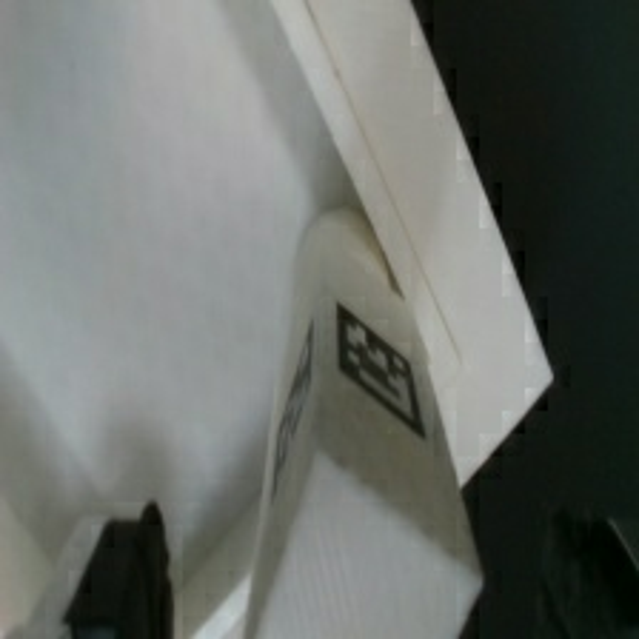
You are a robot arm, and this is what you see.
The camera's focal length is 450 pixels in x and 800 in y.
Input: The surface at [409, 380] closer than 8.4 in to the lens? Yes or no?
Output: Yes.
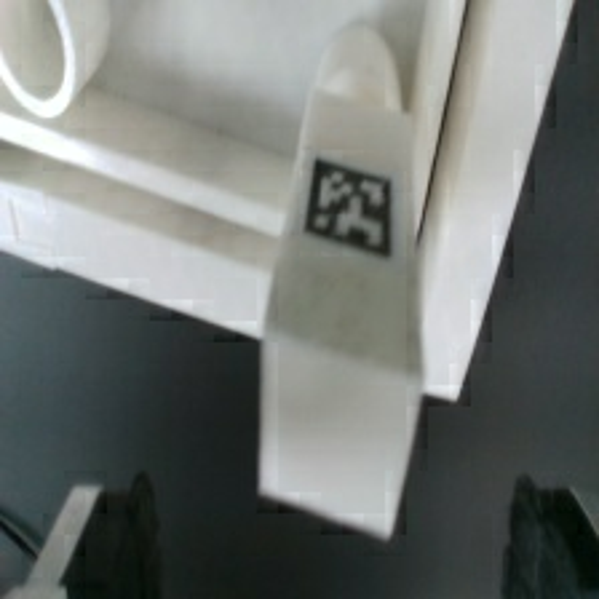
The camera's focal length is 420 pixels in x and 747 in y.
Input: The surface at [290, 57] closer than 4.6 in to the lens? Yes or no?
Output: No.
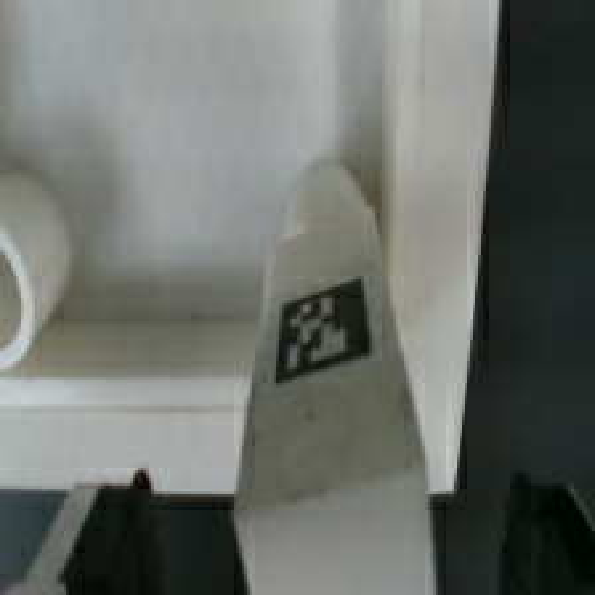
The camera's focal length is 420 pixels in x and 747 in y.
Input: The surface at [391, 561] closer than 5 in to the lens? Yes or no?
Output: Yes.
